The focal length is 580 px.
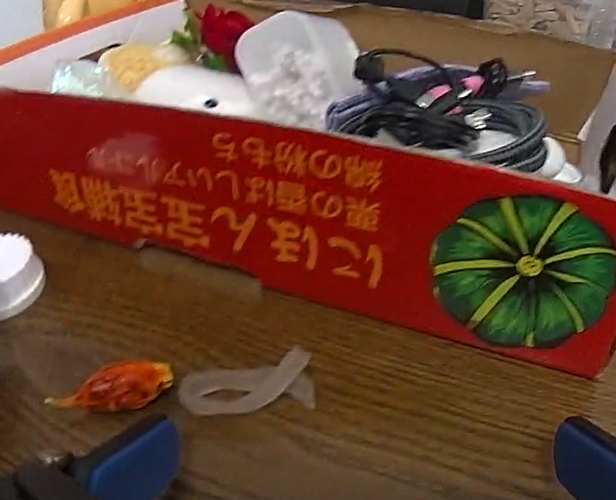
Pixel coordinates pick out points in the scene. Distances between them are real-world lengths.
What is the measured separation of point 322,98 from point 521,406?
174 mm

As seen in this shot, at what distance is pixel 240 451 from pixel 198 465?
0.013m

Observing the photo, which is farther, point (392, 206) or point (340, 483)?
point (392, 206)

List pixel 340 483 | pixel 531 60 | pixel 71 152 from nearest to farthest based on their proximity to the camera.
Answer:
1. pixel 340 483
2. pixel 71 152
3. pixel 531 60

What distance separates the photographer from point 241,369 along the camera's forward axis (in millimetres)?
191

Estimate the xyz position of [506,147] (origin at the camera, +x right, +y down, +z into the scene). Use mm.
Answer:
(72, -38, 203)

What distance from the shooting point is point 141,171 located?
0.718 ft

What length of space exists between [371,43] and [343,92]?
0.129m

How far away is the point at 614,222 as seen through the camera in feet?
0.498

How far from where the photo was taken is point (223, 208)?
21.2 cm

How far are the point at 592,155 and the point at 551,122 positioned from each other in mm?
68

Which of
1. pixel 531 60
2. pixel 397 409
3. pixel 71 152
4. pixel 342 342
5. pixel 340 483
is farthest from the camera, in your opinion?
pixel 531 60

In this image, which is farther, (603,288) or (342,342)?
(342,342)

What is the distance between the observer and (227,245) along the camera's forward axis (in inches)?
8.75

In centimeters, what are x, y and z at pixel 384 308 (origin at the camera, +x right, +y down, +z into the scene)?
(2.7, 2.1, 20.7)

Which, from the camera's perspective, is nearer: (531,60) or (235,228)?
(235,228)

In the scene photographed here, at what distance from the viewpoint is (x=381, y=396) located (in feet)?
0.600

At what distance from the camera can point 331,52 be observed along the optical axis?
0.280m

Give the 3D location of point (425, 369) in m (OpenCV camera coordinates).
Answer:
(0.040, 0.041, 0.192)

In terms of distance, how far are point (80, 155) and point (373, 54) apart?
0.452ft

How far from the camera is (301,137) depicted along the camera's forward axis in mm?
181

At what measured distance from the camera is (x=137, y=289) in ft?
0.745

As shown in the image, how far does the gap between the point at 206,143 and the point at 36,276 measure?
0.095 meters
